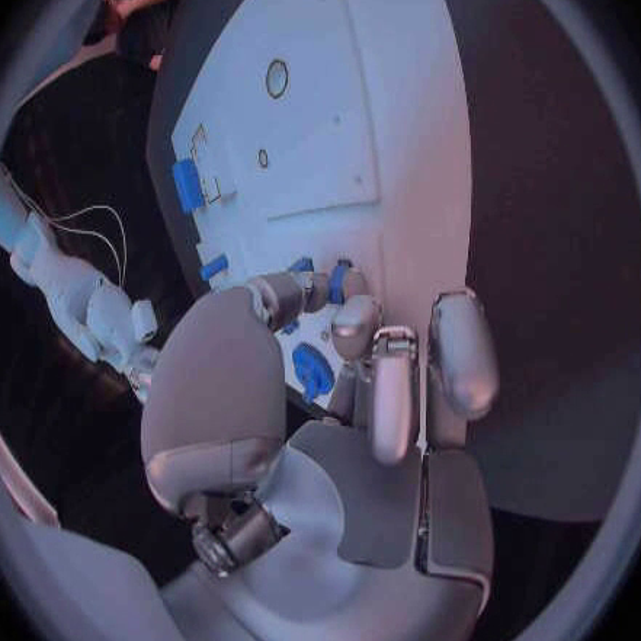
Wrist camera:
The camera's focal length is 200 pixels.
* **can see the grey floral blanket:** No.
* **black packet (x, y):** Not in the image.
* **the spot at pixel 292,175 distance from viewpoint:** 12.1 centimeters.
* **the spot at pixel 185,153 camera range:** 20.5 centimeters.
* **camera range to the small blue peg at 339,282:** 12.2 centimeters.
